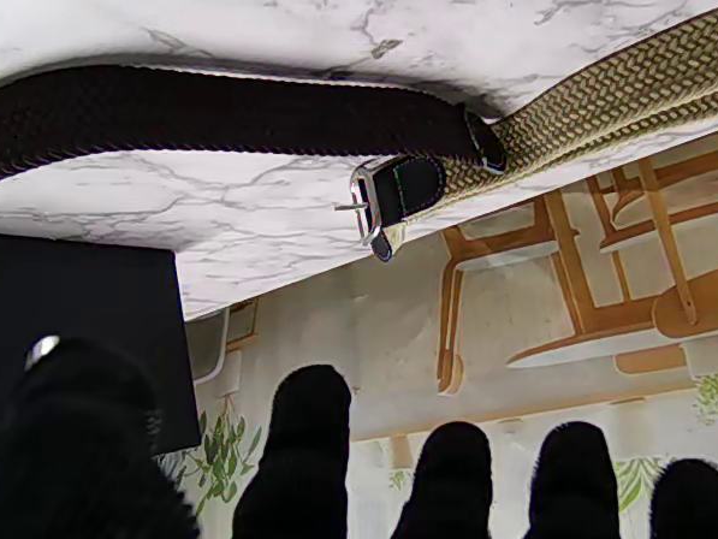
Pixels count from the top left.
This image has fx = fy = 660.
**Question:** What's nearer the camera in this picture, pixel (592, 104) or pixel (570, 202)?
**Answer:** pixel (592, 104)

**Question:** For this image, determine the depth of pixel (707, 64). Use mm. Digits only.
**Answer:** 266

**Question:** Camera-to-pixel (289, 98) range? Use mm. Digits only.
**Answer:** 272

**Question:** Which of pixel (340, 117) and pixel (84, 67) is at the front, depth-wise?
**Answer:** pixel (84, 67)

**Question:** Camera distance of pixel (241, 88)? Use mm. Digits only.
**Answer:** 264

